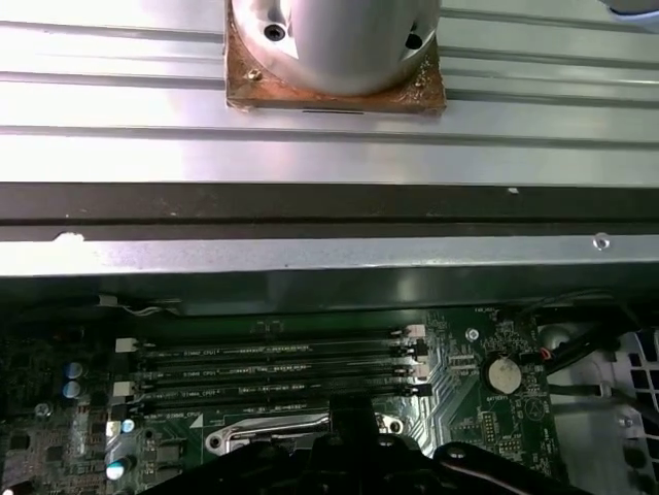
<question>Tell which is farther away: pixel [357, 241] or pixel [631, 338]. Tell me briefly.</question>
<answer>It would be pixel [631, 338].</answer>
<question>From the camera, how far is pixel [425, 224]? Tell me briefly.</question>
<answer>Pixel [425, 224] sits about 8.9 centimeters away.</answer>
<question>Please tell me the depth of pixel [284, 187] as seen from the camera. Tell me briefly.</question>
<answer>Estimated at 8.6 centimeters.</answer>
